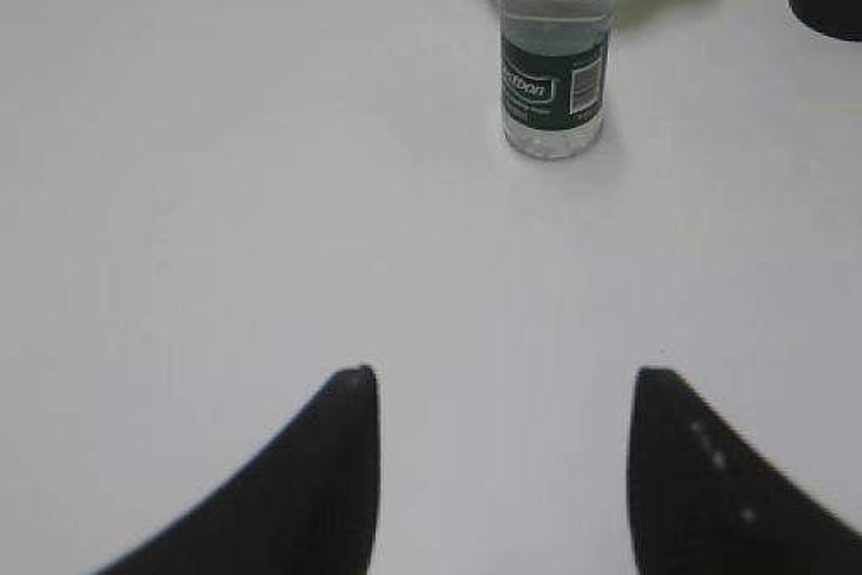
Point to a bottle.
(x=555, y=29)
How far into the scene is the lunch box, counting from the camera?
not in the image
